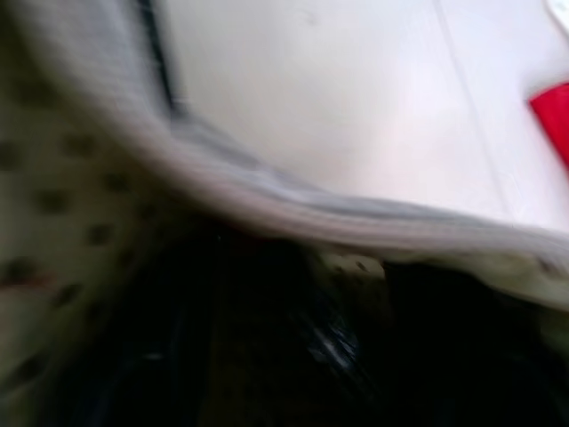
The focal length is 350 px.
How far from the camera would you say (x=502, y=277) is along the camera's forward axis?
0.189 feet

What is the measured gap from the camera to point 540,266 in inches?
2.16

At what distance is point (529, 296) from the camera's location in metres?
0.058

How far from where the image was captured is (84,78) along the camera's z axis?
51 mm

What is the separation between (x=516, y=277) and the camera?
57mm

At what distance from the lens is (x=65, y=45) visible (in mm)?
50

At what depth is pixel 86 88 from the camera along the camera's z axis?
5.1 cm
